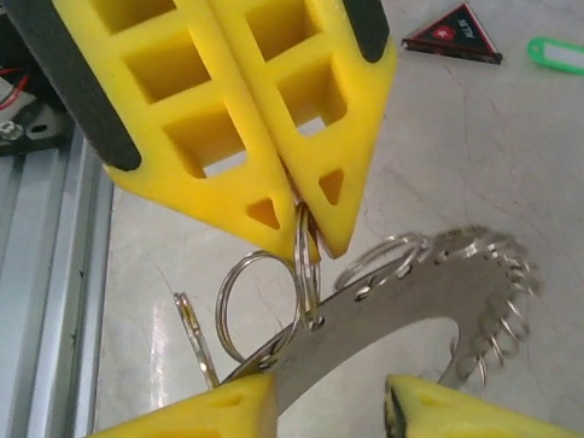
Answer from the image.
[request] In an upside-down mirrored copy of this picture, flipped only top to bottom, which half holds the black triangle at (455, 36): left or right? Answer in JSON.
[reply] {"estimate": "right"}
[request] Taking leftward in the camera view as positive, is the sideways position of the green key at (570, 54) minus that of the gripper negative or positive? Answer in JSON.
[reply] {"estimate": "negative"}
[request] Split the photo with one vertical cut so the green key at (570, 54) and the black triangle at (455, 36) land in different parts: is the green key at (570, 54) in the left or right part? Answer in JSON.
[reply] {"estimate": "right"}
